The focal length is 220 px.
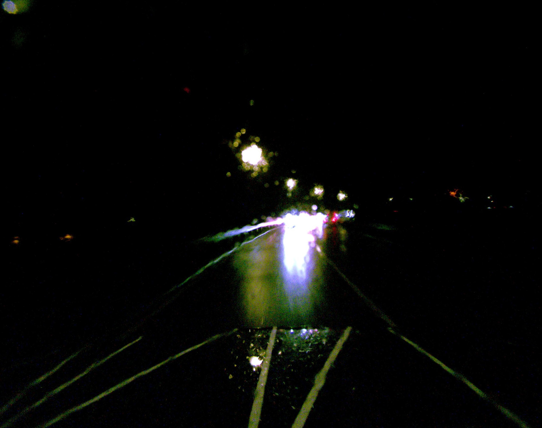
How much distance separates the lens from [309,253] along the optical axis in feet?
31.1

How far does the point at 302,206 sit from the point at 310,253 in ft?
181

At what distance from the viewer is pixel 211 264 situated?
7534 mm

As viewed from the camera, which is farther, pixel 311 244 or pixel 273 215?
pixel 273 215

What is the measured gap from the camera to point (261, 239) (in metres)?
15.3

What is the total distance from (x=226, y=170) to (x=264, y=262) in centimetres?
1354

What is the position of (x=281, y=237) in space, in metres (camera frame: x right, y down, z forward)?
(0.73, 1.73, 16.20)

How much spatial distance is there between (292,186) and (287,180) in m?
2.09

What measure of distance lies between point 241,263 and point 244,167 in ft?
40.3

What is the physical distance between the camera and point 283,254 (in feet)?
30.7

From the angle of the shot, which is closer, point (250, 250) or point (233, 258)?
point (233, 258)

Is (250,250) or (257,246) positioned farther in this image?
(257,246)

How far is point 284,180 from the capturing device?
43891 millimetres

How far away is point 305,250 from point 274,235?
7389 mm

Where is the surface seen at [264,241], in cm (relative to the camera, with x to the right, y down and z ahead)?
(-40, 172, 1409)

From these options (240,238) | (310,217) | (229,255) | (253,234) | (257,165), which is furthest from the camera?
(310,217)

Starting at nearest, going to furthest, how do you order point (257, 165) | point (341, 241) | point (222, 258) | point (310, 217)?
point (222, 258) < point (341, 241) < point (257, 165) < point (310, 217)

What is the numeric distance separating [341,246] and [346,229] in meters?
11.4

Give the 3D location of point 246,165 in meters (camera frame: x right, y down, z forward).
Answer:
(-2.08, -4.05, 18.79)

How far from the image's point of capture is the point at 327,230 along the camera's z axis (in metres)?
26.9

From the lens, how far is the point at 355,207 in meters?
46.5

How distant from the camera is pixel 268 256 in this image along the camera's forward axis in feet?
29.8

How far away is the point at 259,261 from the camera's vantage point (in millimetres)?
8094
